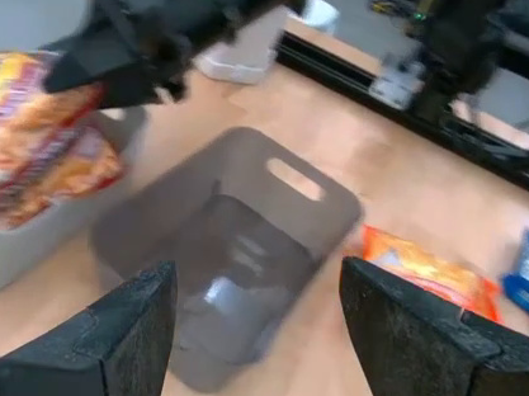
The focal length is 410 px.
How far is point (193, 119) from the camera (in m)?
0.499
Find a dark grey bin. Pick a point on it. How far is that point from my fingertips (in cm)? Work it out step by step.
Where the fingertips would meet: pixel (262, 280), depth ≈ 11.0 cm
Dark grey bin: pixel (240, 262), depth ≈ 37.5 cm
Forward = object depth − fingertip depth = 37.5 − 11.0 = 26.5 cm
Right of the fingertips ≈ 0.5 cm
Down from the fingertips ≈ 3.0 cm
Straight-line distance = √(forward² + right² + down²) = √(26.5² + 0.5² + 3.0²) = 26.7 cm
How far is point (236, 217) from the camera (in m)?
0.408
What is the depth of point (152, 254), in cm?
35.8
